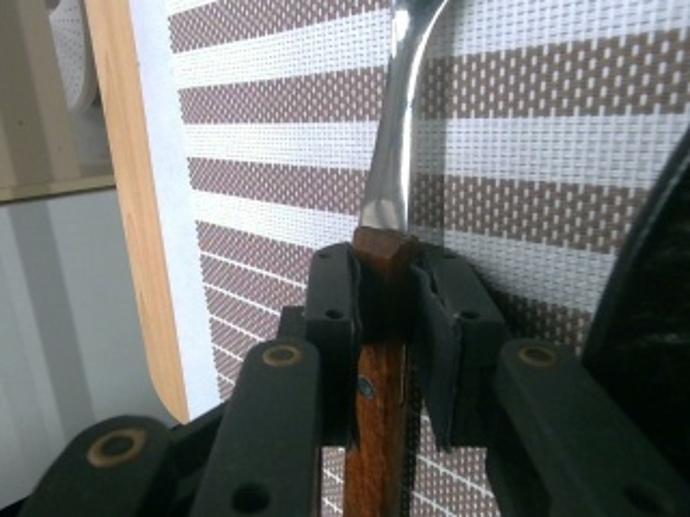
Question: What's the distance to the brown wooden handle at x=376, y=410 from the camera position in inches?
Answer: It's roughly 3.9 in from the lens.

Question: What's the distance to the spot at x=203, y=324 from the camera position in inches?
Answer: It's roughly 7.4 in from the lens.

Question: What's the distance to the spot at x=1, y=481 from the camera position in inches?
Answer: It's roughly 40.8 in from the lens.

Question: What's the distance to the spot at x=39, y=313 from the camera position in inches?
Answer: It's roughly 41.0 in from the lens.

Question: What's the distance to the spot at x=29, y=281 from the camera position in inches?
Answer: It's roughly 40.2 in from the lens.

